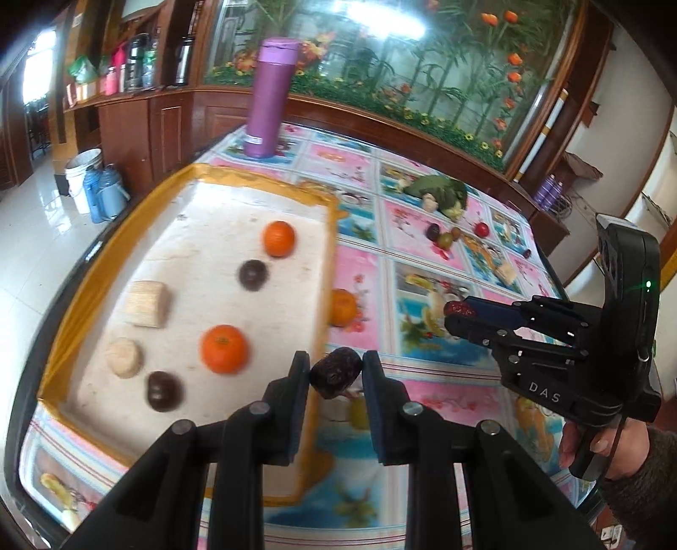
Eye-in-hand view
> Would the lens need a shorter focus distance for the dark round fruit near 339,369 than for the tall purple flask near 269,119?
yes
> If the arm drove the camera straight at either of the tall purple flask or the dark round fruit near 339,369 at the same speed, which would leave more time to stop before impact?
the tall purple flask
